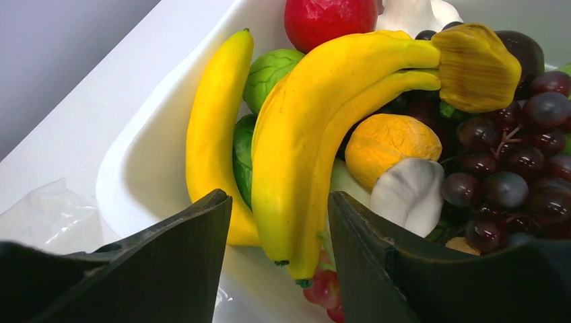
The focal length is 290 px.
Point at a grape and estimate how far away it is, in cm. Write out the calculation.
Position in the image: (512, 182)
Edges: (504, 172), (509, 208)
Apparent size = √((509 - 504)² + (208 - 172)²) = 36 px
Physical size ≈ 1.9 cm
Distance = focal length × physical size / apparent size = 290 × 1.9 / 36 = 15.3 cm
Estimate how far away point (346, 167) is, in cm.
22.9
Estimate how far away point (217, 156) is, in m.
0.208
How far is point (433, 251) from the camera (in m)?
0.071
